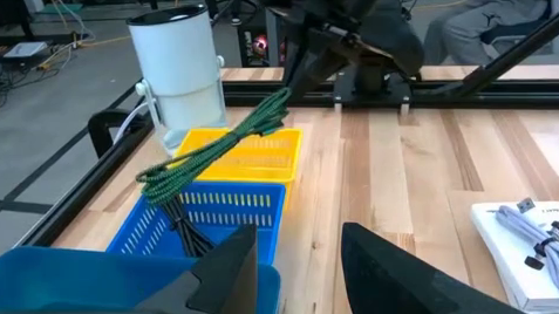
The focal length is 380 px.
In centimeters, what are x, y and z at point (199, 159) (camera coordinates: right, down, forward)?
(-6.8, 0.3, 32.1)

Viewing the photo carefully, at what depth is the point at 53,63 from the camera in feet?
12.764

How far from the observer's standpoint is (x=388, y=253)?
84 mm

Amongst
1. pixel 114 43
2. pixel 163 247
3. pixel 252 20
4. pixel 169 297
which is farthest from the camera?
pixel 114 43

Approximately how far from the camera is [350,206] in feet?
1.472

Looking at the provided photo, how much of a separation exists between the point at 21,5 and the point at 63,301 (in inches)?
202.83

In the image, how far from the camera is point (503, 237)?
1.146ft

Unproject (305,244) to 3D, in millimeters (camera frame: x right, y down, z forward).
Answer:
(27, 94, 404)

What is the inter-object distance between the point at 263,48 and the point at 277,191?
240.5cm

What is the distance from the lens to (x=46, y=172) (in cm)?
216.5

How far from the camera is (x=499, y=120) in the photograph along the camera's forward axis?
0.592m

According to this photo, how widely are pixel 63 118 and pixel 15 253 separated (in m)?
2.828

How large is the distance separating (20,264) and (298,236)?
26.9 centimetres

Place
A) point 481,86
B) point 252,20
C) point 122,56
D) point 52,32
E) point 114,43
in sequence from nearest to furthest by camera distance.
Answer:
1. point 481,86
2. point 252,20
3. point 122,56
4. point 114,43
5. point 52,32

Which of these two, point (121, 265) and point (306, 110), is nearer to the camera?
point (121, 265)

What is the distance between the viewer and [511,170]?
486mm

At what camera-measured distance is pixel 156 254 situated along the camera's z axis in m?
0.398

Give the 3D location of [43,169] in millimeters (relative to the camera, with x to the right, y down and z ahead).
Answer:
(-1403, 73, 2204)

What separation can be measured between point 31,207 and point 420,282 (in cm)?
225.4

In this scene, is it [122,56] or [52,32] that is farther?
[52,32]

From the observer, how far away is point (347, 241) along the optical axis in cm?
9.8

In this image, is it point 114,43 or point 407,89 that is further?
point 114,43

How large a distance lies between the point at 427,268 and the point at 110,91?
343.6 cm
